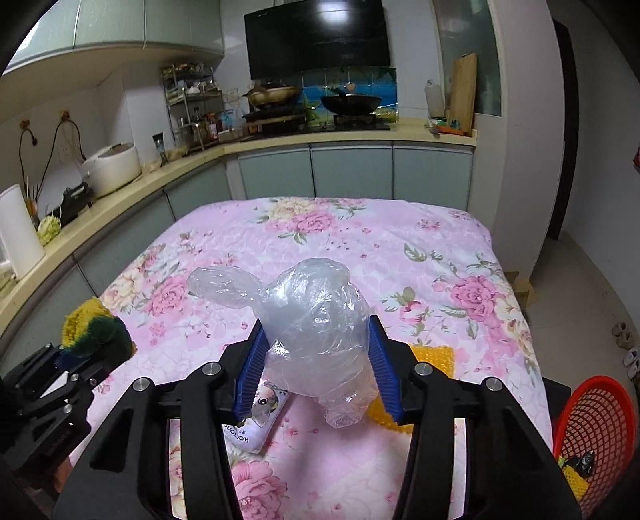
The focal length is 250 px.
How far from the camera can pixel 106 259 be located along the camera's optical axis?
505 mm

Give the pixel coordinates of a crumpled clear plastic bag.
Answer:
(316, 320)

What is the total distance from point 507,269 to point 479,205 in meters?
0.311

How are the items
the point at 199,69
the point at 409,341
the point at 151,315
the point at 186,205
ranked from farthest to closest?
the point at 199,69, the point at 186,205, the point at 151,315, the point at 409,341

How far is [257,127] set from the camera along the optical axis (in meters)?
1.370

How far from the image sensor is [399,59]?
1041mm

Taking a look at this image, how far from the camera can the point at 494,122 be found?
2.017ft

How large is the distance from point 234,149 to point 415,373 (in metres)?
1.216

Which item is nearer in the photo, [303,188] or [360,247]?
[360,247]

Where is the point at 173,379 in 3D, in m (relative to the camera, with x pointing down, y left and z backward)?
(0.119, 0.149, -0.202)

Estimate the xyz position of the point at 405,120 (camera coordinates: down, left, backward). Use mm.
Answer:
(-879, -542, -1266)

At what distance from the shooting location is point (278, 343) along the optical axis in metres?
0.095

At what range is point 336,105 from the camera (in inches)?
40.03

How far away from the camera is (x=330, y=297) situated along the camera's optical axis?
0.101 meters

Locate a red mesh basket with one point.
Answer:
(596, 432)

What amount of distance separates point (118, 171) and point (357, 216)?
3.316 feet

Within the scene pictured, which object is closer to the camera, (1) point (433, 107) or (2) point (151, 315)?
(2) point (151, 315)

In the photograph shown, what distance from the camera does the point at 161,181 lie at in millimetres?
696

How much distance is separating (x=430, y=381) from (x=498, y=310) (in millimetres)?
233
